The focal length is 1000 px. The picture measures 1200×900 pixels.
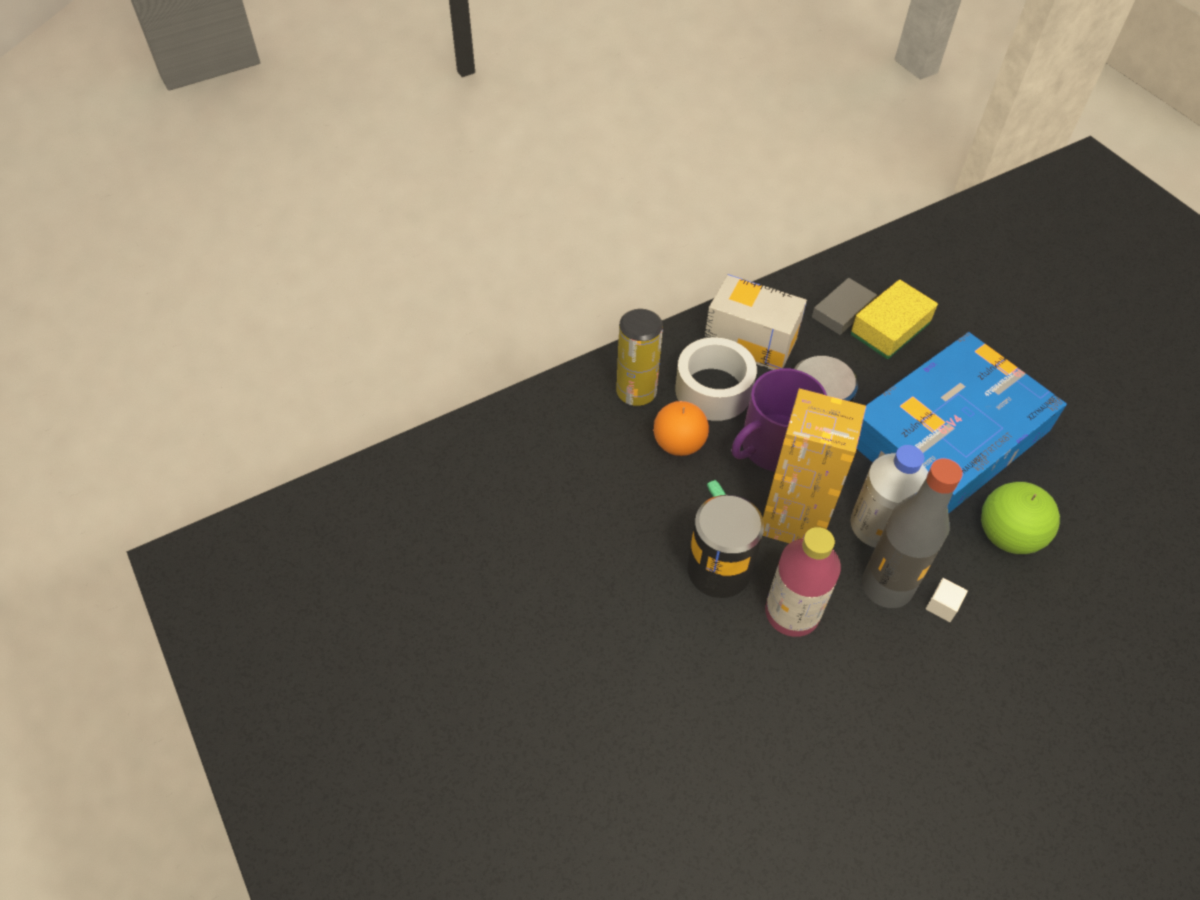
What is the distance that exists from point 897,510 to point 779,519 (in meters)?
0.154

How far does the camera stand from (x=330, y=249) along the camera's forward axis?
263.2 cm

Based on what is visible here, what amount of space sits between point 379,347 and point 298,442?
0.324 metres

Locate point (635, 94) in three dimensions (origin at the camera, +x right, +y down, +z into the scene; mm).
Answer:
(109, -1087, 3049)

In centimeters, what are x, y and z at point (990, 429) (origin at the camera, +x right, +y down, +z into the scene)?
(47.6, -2.5, 121.5)

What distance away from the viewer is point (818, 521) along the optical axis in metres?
1.129

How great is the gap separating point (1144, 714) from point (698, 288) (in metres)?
1.687

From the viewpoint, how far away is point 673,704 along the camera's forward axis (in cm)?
106.5

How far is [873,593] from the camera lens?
1130 mm

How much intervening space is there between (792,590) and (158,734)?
1.370 metres

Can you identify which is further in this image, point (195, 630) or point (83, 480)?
point (83, 480)

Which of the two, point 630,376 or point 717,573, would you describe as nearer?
point 717,573

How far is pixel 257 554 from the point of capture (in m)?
1.165

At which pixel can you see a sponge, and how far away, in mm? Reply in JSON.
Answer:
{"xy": [893, 319], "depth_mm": 1345}

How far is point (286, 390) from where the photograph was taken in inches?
92.52

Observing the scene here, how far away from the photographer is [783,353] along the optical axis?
1309 millimetres

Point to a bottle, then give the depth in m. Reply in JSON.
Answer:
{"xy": [912, 538], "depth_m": 1.022}

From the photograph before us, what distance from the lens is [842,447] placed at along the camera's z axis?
40.04 inches
